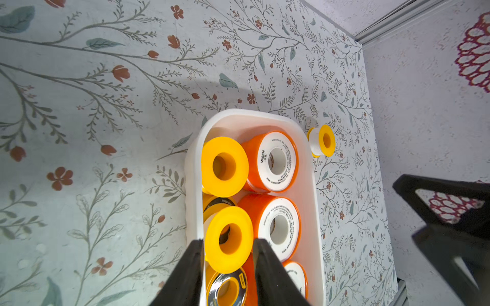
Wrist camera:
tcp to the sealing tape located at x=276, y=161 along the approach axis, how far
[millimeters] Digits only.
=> 133
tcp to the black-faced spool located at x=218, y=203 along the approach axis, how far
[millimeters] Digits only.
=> 80
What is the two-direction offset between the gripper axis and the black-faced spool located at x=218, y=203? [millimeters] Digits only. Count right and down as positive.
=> -16, 43
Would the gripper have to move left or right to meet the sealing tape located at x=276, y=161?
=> right
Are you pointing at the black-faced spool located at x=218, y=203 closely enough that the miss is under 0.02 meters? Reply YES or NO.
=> NO.
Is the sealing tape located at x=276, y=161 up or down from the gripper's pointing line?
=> down
